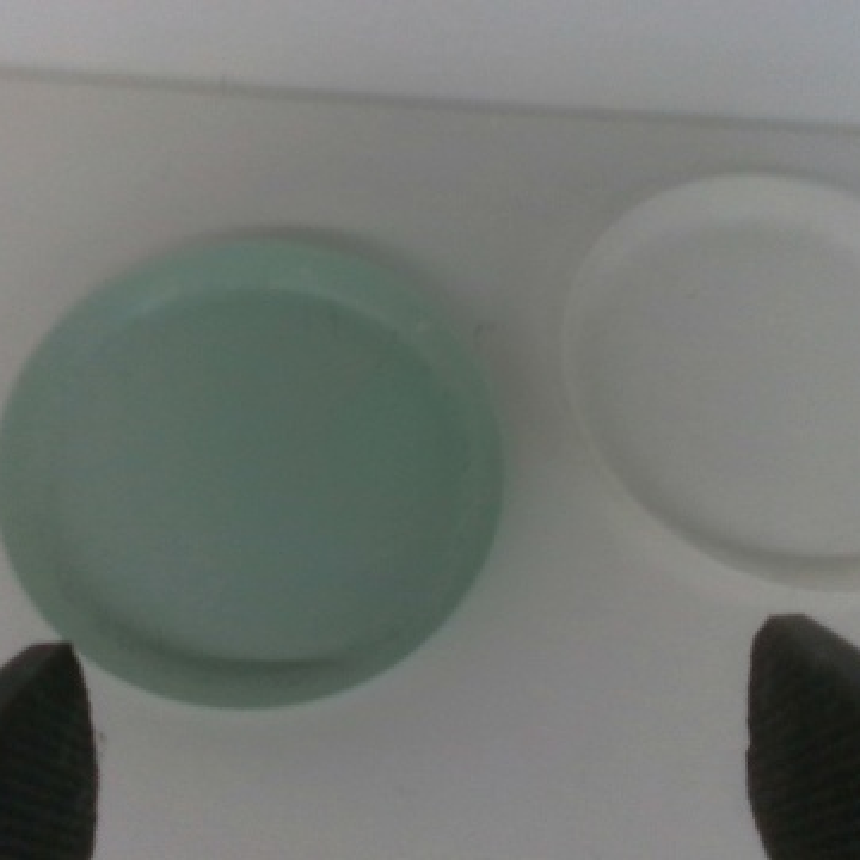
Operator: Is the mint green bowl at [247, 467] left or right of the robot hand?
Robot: Left.
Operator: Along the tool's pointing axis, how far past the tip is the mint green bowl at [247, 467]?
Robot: 29.1 cm.
